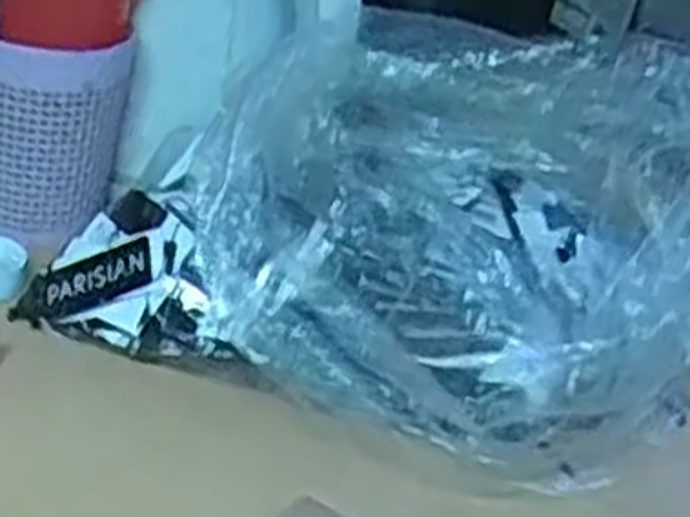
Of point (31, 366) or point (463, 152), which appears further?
point (463, 152)

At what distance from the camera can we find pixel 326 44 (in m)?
0.575

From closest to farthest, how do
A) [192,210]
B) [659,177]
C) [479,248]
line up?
1. [479,248]
2. [192,210]
3. [659,177]

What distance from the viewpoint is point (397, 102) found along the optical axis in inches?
23.79

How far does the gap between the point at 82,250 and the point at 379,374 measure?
16.7 centimetres

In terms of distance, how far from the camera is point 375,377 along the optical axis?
52.7 centimetres

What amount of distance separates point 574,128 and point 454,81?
7.8cm

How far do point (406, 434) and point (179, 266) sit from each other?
0.131 meters

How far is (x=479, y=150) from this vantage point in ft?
2.095

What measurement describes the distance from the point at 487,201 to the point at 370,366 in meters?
0.169

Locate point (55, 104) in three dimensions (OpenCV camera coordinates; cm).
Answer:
(-14.9, -8.0, 60.0)

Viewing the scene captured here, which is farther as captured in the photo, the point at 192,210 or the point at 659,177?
the point at 659,177

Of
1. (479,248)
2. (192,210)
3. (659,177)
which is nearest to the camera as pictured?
(479,248)

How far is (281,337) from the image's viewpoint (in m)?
0.527

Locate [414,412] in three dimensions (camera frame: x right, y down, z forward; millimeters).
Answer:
(30, 68, 532)

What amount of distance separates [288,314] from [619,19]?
65.5 cm

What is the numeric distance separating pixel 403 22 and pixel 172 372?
0.202 metres

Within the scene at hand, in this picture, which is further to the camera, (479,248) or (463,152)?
(463,152)

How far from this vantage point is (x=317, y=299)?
534mm

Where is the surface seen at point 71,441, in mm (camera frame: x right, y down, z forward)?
(-122, 82, 523)

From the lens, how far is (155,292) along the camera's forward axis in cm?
55.6

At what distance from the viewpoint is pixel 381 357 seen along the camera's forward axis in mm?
529

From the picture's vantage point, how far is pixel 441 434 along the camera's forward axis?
53.1 centimetres
